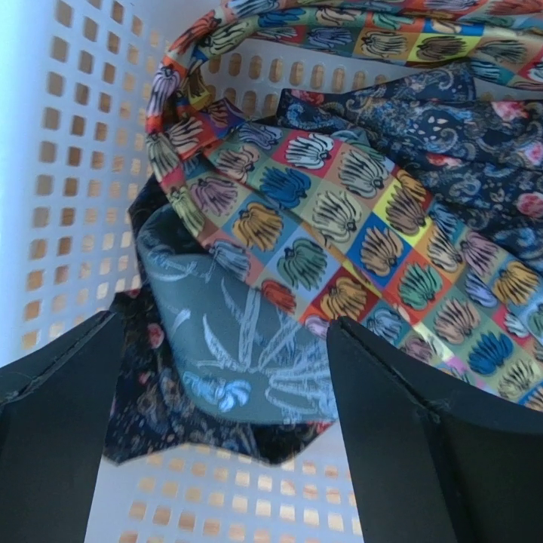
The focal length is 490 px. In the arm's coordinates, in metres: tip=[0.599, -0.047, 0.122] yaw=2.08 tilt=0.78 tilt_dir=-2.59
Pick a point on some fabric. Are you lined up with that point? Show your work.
Fabric: pixel (250, 359)
Where the gripper would land if it went straight down: (226, 305)
Error right in the image ≈ 0.010 m
Error up in the image ≈ -0.021 m
Image right, in the arm's axes = (cos(yaw), sin(yaw)) = (cos(2.08), sin(2.08)) = (-0.487, 0.873)
Image up, in the arm's axes = (-sin(yaw), cos(yaw)) = (-0.873, -0.487)
Move = error right × image right + error up × image up = 0.010 × (-0.487, 0.873) + (-0.021) × (-0.873, -0.487) = (0.013, 0.019) m
New position = tip + move = (0.599, -0.047) + (0.013, 0.019) = (0.612, -0.028) m
Distance to move = √(0.013² + 0.019²) = 0.023 m
Lined up (within 0.02 m)? 0.023 ≥ 0.02, so no
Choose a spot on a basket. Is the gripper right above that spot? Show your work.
Basket: pixel (66, 55)
Where the gripper would land if it went straight down: (226, 305)
Error right in the image ≈ -0.046 m
Error up in the image ≈ 0.083 m
Image right, in the arm's axes = (cos(yaw), sin(yaw)) = (cos(2.08), sin(2.08)) = (-0.487, 0.873)
Image up, in the arm's axes = (-sin(yaw), cos(yaw)) = (-0.873, -0.487)
Move = error right × image right + error up × image up = -0.046 × (-0.487, 0.873) + 0.083 × (-0.873, -0.487) = (-0.050, -0.081) m
New position = tip + move = (0.599, -0.047) + (-0.050, -0.081) = (0.549, -0.128) m
Distance to move = √((-0.050)² + (-0.081)²) = 0.095 m
Lined up (within 0.02 m)? 0.095 ≥ 0.02, so no
